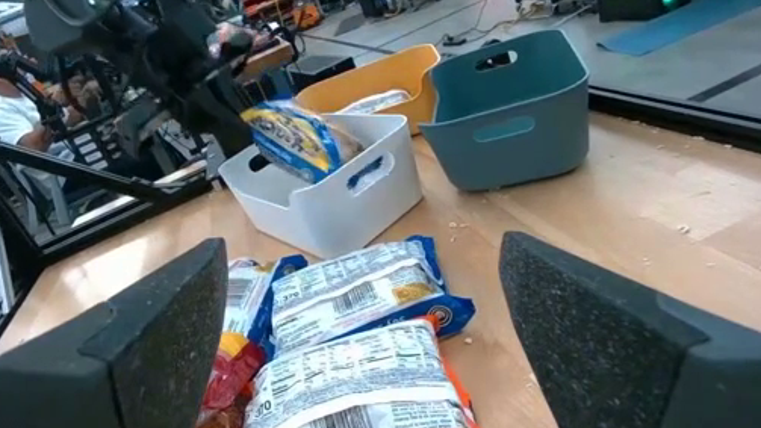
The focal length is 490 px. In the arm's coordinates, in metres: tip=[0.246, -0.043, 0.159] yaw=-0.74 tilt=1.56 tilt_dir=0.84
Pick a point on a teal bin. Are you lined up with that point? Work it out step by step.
Teal bin: at (506, 133)
Going straight down, the gripper lands: below the picture
Gap right in the picture ≈ 0.118 m
Gap up in the picture ≈ 0.298 m
Picture right, in the arm's axes = (cos(yaw), sin(yaw)) = (cos(-0.74), sin(-0.74)) = (0.738, -0.674)
Picture up, in the arm's axes = (-sin(yaw), cos(yaw)) = (0.674, 0.738)
Move = gap right · picture right + gap up · picture up = 0.118 · (0.738, -0.674) + 0.298 · (0.674, 0.738) = (0.288, 0.140) m
New position = tip + move = (0.246, -0.043) + (0.288, 0.140) = (0.534, 0.097) m
Length of the move = √(0.288² + 0.140²) = 0.320 m
Lined up (within 0.02 m)? 0.320 ≥ 0.02, so no
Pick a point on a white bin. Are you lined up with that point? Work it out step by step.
White bin: at (324, 217)
Going straight down, the gripper lands: below the picture
Gap right in the picture ≈ -0.048 m
Gap up in the picture ≈ 0.291 m
Picture right, in the arm's axes = (cos(yaw), sin(yaw)) = (cos(-0.74), sin(-0.74)) = (0.738, -0.674)
Picture up, in the arm's axes = (-sin(yaw), cos(yaw)) = (0.674, 0.738)
Move = gap right · picture right + gap up · picture up = -0.048 · (0.738, -0.674) + 0.291 · (0.674, 0.738) = (0.161, 0.247) m
New position = tip + move = (0.246, -0.043) + (0.161, 0.247) = (0.407, 0.204) m
Length of the move = √(0.161² + 0.247²) = 0.295 m
Lined up (within 0.02 m)? 0.295 ≥ 0.02, so no
